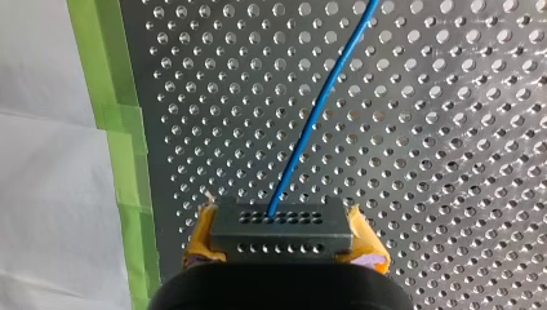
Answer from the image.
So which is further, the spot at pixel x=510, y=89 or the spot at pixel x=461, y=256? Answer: spot at pixel x=461, y=256
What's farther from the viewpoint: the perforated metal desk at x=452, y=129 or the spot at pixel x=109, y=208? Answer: spot at pixel x=109, y=208
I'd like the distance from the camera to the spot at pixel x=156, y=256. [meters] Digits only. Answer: 0.432
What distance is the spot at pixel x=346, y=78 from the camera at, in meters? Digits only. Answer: 0.308
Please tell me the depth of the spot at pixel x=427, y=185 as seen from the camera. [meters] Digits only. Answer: 0.329
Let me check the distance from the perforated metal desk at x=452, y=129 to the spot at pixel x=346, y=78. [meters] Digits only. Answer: 0.092
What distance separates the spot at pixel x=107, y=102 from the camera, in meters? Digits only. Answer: 0.364
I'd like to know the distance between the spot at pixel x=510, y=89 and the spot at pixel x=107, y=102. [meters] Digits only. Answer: 0.338
